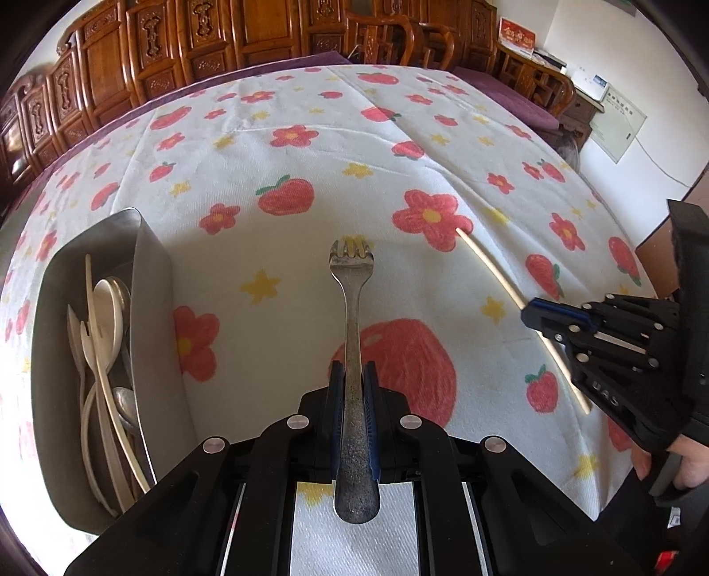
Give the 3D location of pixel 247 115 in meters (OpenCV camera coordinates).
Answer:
(-0.145, -0.252, 0.286)

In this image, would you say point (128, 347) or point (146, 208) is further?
point (146, 208)

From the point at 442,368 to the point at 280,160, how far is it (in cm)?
23.7

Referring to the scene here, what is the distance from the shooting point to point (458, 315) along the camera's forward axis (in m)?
0.178

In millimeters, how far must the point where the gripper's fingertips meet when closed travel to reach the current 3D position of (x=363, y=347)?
34

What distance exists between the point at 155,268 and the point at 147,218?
0.353 ft

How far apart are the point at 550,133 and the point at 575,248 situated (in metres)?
0.987

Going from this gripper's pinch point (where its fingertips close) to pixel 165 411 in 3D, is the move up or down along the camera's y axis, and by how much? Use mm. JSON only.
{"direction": "down", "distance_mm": 21}

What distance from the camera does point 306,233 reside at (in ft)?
0.651

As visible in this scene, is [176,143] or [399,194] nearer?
[399,194]

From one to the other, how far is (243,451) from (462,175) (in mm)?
295

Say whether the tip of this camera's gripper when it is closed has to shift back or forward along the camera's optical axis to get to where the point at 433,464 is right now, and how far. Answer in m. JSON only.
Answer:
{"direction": "back", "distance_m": 0.073}

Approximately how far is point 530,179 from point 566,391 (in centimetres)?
26.0

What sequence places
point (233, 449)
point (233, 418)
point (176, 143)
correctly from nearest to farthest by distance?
point (233, 449) < point (233, 418) < point (176, 143)

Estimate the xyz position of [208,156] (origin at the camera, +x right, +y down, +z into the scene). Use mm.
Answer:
(-163, -163, 242)

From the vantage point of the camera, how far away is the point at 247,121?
278 millimetres

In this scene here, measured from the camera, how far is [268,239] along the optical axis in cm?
19.4

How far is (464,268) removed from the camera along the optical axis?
19.6 cm

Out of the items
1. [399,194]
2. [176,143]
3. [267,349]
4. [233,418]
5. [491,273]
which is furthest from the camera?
[176,143]

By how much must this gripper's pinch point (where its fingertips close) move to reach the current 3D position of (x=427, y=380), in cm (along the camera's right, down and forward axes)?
(4.5, 1.3, 2.6)

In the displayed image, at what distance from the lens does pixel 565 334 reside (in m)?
0.135

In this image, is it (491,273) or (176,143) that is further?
(176,143)

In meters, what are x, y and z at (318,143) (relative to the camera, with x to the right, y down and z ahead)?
(-0.038, -0.169, 0.255)

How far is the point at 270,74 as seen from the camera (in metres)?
0.380

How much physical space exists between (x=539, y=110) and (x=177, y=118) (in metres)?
1.223

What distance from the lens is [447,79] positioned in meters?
0.438

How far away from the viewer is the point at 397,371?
6.22 inches
